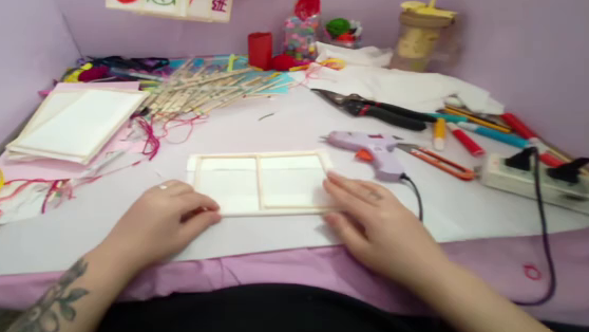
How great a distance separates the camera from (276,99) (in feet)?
1.963

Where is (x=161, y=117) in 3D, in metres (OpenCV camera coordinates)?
(-0.225, -0.106, 0.531)

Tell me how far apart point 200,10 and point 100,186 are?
37.6 centimetres

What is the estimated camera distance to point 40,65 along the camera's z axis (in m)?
0.516

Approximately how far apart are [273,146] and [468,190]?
247 mm

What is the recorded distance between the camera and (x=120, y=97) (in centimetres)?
50.6

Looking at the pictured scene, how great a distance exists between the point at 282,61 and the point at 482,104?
37.7cm

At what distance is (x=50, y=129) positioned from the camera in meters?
0.442

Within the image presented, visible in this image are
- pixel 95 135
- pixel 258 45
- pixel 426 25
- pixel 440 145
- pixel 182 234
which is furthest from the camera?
pixel 258 45

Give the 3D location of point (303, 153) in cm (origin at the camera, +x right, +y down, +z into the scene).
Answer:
(1.1, -2.4, 48.6)

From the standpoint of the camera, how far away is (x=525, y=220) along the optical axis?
43.8 cm

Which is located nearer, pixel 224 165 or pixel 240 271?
pixel 240 271

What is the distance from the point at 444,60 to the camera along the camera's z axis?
24.76 inches

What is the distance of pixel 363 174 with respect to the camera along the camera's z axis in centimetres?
46.5

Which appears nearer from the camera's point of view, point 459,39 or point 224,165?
point 224,165

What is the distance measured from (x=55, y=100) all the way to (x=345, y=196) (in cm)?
50.5

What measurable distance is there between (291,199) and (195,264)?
0.139m

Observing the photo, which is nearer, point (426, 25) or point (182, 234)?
point (182, 234)

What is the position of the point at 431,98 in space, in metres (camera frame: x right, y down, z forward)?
(0.233, -0.157, 0.601)

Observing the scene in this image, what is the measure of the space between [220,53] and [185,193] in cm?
54.0

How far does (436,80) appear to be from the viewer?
0.614m

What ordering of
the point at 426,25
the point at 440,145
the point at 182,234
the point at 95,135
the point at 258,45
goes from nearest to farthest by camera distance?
the point at 182,234 < the point at 95,135 < the point at 440,145 < the point at 426,25 < the point at 258,45

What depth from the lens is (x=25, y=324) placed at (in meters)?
0.283
